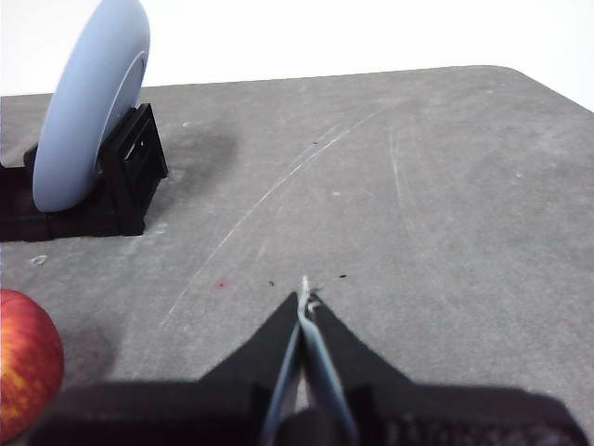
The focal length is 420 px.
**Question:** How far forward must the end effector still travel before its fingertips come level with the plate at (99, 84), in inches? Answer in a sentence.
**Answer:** The remaining forward travel before the fingers are even with the plate at (99, 84) is 7.1 in.

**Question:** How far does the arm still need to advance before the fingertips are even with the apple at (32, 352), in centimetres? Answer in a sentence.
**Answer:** Moving straight along its axis, the tool tip reaches the level of the apple at (32, 352) after 5.0 cm.

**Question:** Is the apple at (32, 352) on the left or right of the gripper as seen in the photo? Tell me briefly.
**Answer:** Measured against the claw, the apple at (32, 352) lies left.

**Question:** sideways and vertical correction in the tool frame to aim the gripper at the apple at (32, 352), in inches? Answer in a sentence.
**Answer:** Move the gripper 5.1 in to the left and 2.3 in down.

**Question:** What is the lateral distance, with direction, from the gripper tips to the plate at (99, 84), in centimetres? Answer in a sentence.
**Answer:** The lateral move that lines the hand up with the plate at (99, 84) is 13.6 cm to the left.

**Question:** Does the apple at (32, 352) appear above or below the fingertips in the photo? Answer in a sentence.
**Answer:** The apple at (32, 352) appears below the fingertips in the photo.

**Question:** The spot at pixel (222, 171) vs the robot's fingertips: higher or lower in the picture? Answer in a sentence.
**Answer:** The spot at pixel (222, 171) is higher in the picture.

